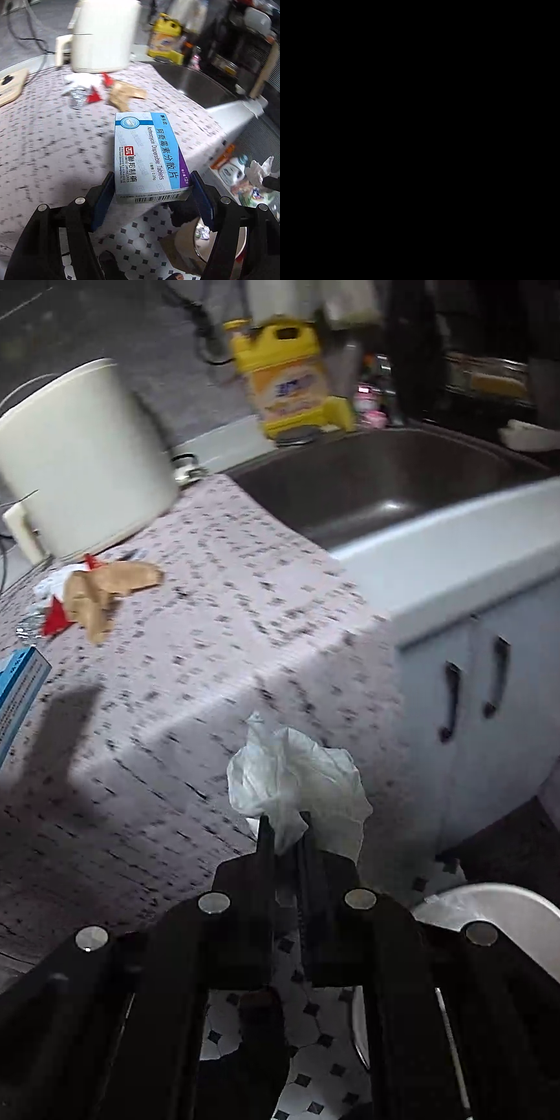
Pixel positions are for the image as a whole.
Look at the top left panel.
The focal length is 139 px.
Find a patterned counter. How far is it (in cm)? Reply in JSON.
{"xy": [39, 140], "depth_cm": 18.9}
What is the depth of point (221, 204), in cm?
7.0
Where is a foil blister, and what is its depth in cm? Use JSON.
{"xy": [76, 97], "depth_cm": 24.7}
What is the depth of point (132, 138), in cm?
13.5
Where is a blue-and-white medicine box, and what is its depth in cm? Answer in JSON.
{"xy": [148, 151], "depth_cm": 12.6}
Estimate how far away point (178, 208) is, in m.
1.007
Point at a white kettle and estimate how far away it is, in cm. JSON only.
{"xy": [105, 34], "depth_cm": 28.5}
